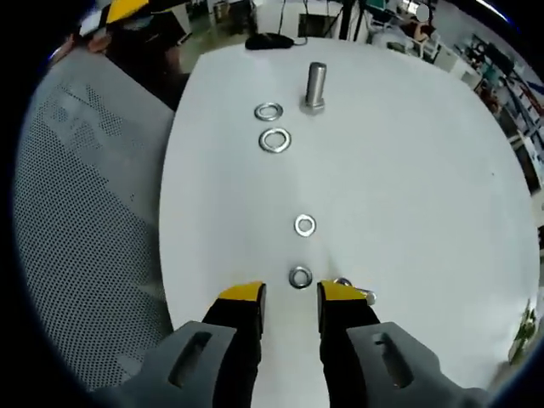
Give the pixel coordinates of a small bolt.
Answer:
(371, 297)

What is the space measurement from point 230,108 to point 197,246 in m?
0.181

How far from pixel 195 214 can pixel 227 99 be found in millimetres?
173

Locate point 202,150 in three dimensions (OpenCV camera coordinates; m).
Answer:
(-0.095, -0.062, 0.189)

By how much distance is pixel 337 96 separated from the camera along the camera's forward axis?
0.220m

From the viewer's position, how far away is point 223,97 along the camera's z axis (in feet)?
0.737

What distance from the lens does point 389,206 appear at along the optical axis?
0.526 ft

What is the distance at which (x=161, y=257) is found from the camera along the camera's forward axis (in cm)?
14.5

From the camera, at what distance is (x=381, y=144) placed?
0.188 metres

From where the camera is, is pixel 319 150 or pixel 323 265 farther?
pixel 319 150

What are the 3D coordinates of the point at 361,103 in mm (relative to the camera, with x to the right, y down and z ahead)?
(114, -147, 217)

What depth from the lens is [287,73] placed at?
0.245m

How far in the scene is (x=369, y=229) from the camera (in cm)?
15.2

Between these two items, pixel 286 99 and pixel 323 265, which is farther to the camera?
pixel 286 99

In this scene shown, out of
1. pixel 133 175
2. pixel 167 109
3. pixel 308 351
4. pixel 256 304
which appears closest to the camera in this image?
pixel 256 304

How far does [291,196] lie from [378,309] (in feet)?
0.446

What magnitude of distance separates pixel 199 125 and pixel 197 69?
21.8 centimetres

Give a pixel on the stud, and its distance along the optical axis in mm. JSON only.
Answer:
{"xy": [314, 85], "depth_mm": 167}

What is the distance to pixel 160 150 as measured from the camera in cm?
20.1
